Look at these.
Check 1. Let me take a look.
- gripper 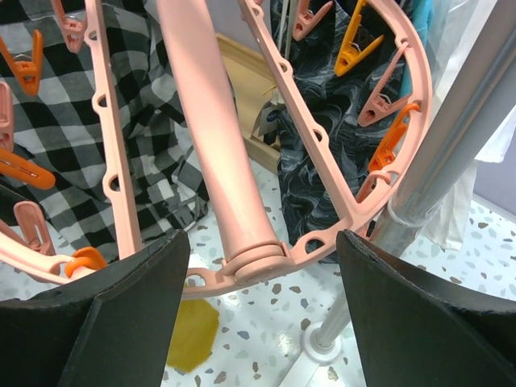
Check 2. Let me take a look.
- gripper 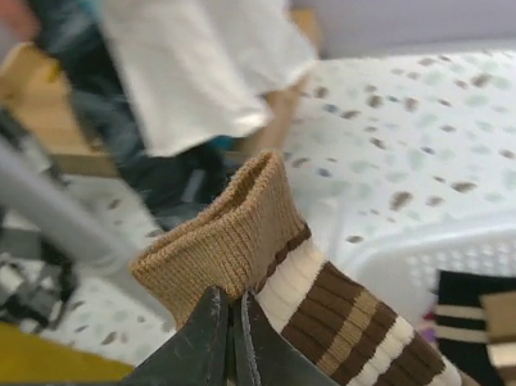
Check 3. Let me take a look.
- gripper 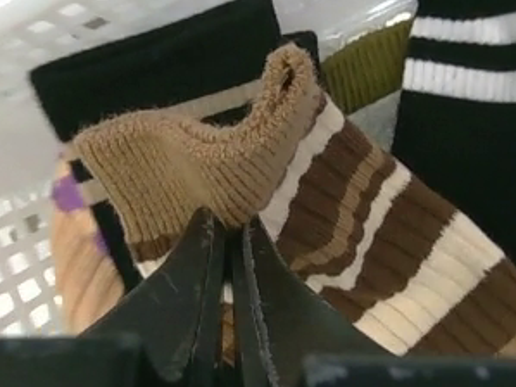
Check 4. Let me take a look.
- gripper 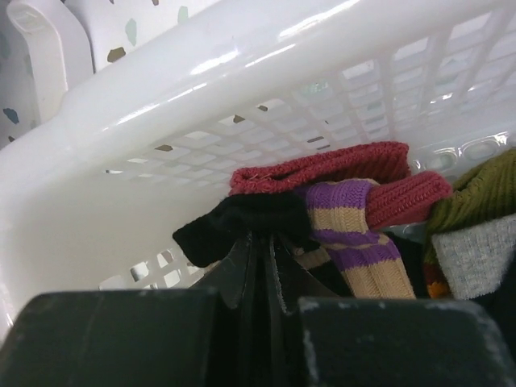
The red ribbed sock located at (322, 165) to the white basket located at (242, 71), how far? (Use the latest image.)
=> About 6.8 cm
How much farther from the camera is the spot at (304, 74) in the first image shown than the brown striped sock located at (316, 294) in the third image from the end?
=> 23.6 cm
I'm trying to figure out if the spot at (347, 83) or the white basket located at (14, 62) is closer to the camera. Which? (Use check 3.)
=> The white basket located at (14, 62)
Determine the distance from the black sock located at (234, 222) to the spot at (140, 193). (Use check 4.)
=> About 3.6 cm
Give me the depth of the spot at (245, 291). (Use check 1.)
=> About 52.1 cm
